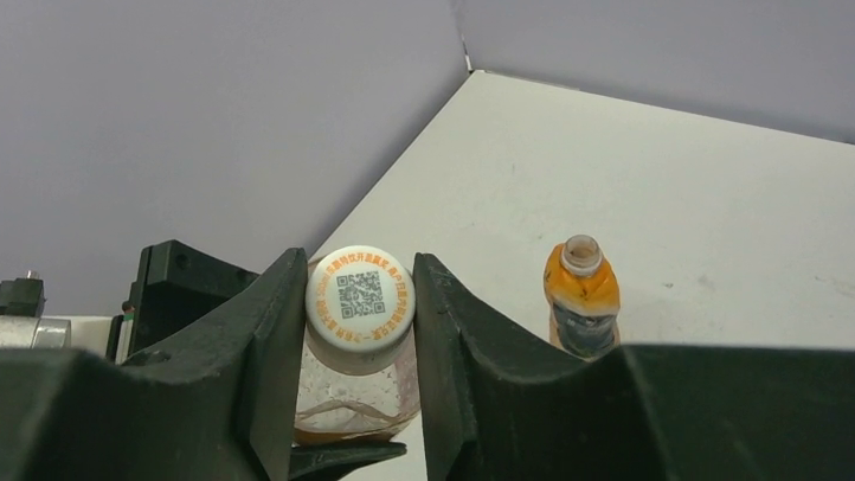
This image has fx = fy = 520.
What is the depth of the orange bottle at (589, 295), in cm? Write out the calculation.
Real size ≈ 5.8 cm
Edge pixels: (548, 300), (618, 293)
Size in pixels = sqrt((618 - 548)^2 + (300 - 293)^2) = 70 px
Distance = focal length * real size / size in pixels = 520 * 5.8 / 70 = 43.1 cm
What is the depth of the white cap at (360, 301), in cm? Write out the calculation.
Real size ≈ 3.5 cm
Edge pixels: (360, 245), (360, 374)
Size in pixels = 374 - 245 = 129 px
Distance = focal length * real size / size in pixels = 520 * 3.5 / 129 = 14.1 cm
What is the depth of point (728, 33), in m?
0.623
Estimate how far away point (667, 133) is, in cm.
72.4
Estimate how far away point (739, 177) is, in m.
0.643
